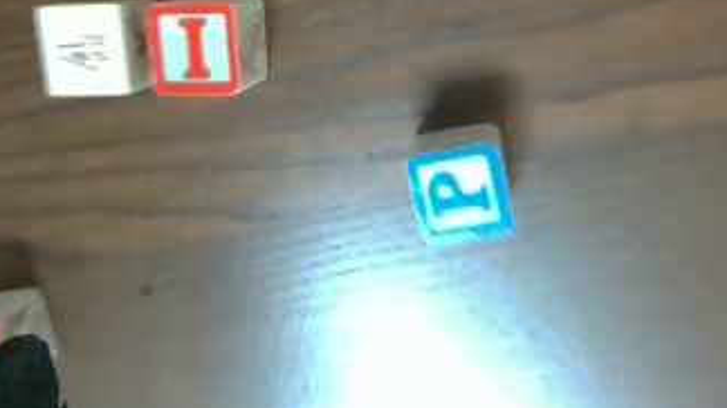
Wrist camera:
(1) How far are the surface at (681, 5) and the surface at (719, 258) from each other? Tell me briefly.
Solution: Approximately 9.1 cm.
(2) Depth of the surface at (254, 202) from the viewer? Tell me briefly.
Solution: Close to 28.1 cm.
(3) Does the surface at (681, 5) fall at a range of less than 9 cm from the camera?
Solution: no
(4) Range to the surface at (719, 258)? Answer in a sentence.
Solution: It's 25.4 cm away.
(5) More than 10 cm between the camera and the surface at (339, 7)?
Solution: yes
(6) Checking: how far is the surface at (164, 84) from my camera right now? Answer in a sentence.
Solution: It's 23.8 cm away.
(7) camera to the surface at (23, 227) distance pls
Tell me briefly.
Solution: Approximately 30.3 cm.
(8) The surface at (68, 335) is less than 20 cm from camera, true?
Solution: no
